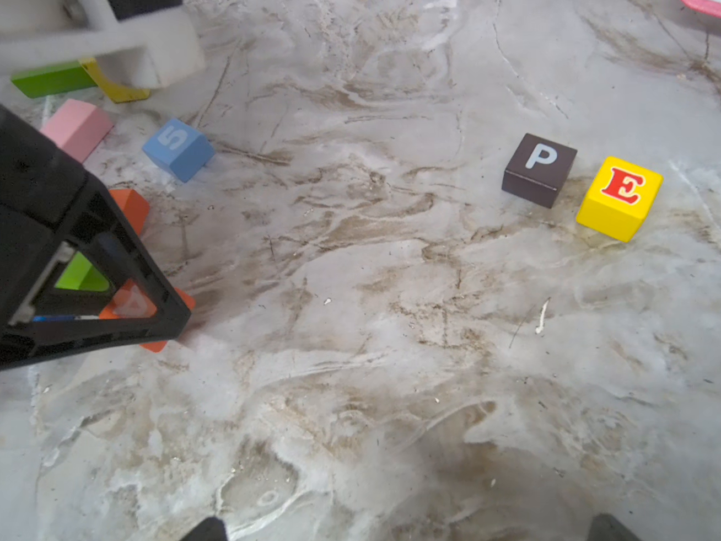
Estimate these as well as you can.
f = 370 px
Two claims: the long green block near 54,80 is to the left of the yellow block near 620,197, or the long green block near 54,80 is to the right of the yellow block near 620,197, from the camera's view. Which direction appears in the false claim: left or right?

right

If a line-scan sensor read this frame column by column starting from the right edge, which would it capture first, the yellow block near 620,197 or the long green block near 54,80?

the yellow block

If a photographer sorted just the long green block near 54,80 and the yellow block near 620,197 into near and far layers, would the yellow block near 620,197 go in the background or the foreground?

the foreground

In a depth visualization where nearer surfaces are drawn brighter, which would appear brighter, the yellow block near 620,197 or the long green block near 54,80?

the yellow block

